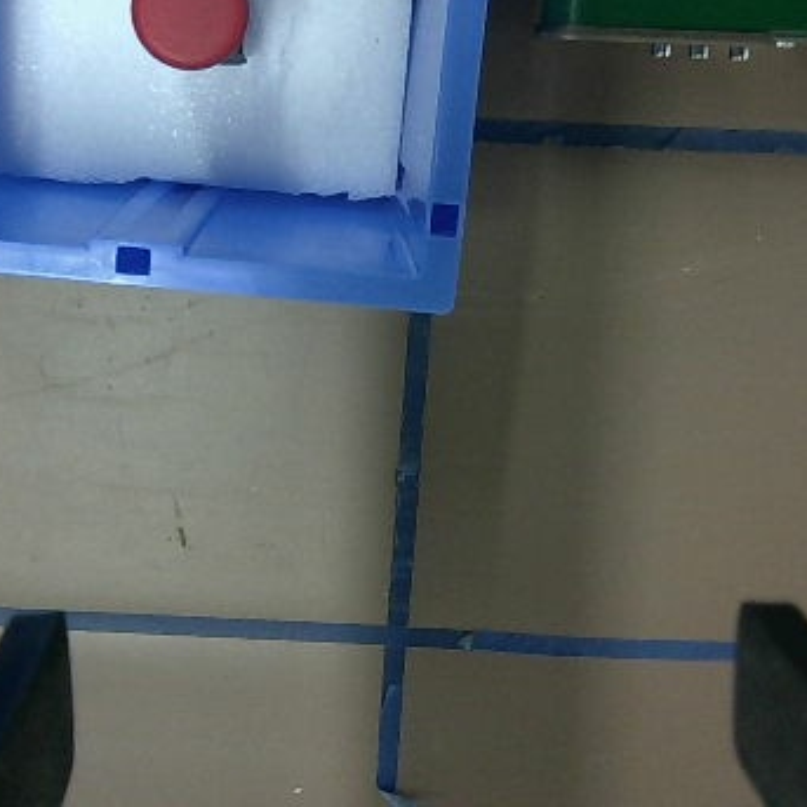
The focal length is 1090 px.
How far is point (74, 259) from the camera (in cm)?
33.8
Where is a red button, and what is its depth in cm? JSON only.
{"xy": [191, 12], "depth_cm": 35.2}
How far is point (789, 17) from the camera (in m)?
0.389
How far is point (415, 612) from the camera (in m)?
0.512
